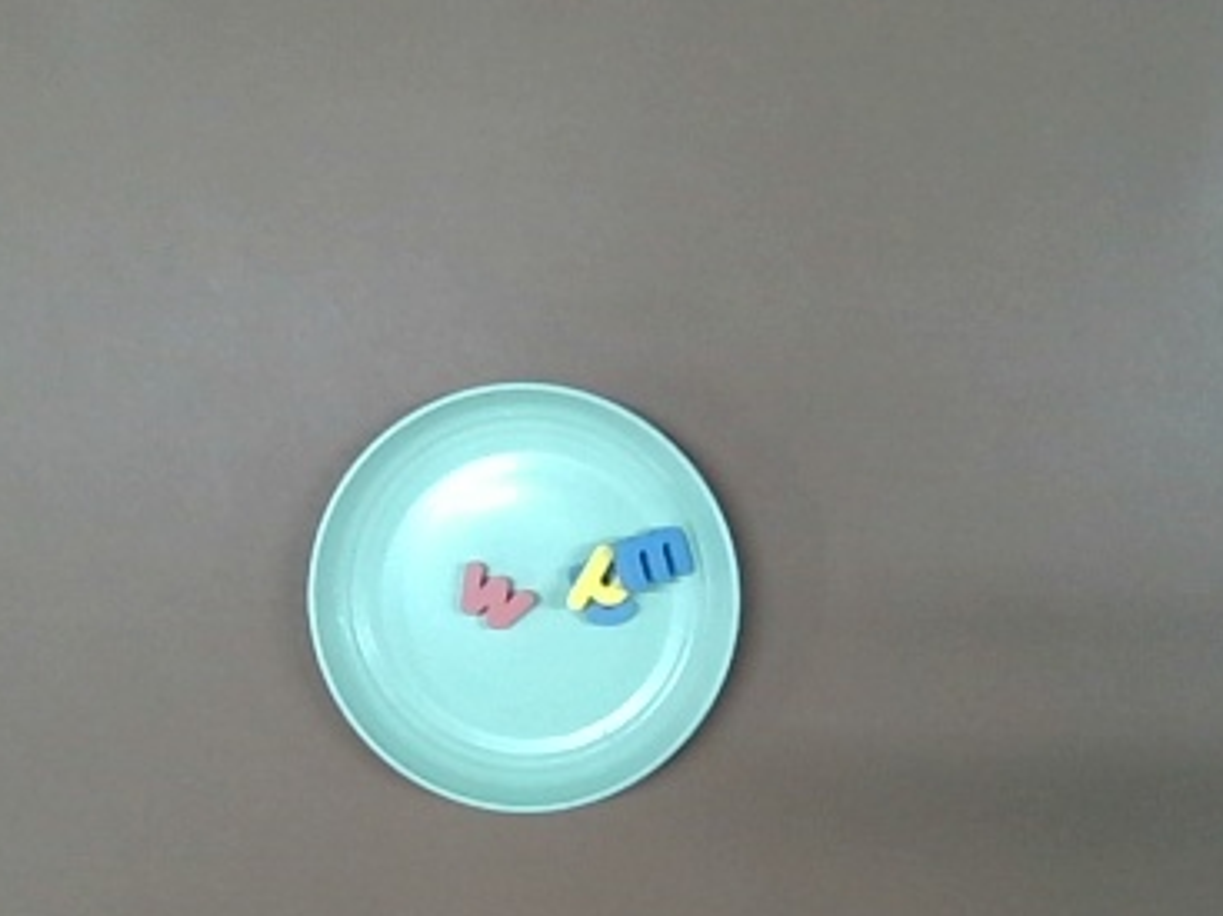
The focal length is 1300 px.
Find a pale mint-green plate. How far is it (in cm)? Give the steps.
Position in the image: (541, 711)
Endpoints: (308, 597), (738, 597)
Size in pixels = 738 − 308 = 430 px
Physical size ≈ 20.0 cm
Depth = focal length × physical size ÷ size in pixels = 1300 × 20.0 ÷ 430 = 60.5 cm
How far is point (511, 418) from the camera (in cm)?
60.4
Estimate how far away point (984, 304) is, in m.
0.593
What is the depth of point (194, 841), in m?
0.648
